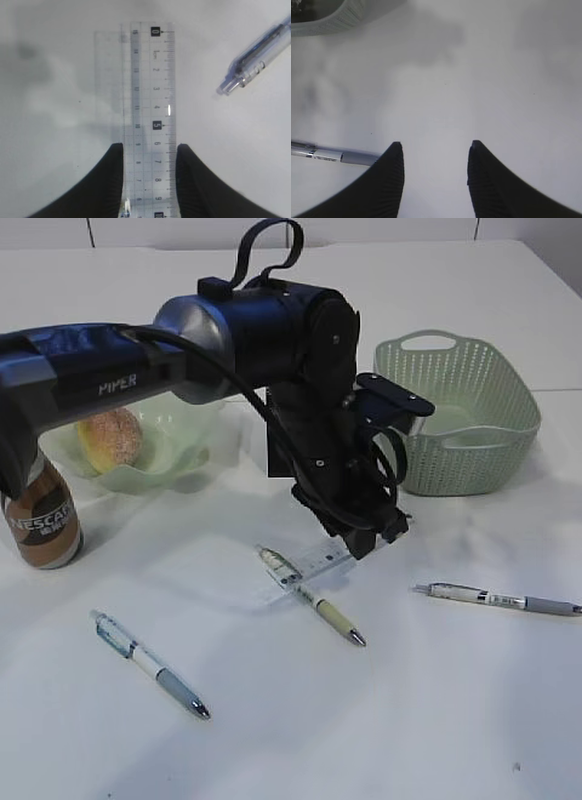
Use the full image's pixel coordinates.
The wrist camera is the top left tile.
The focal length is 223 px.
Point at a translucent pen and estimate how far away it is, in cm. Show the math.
Position in the image: (256, 56)
Edges: (250, 48), (267, 66)
Span in pixels = √((267 - 250)² + (66 - 48)²) = 25 px
Real span ≈ 1.7 cm
Depth = focal length × real span / span in pixels = 223 × 1.7 / 25 = 15.2 cm
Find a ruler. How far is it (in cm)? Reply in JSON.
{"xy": [152, 114], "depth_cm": 15.6}
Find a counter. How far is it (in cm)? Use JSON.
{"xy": [55, 114], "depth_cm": 15.5}
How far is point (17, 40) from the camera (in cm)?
14.9
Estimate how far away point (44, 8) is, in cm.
14.8
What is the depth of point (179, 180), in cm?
10.6
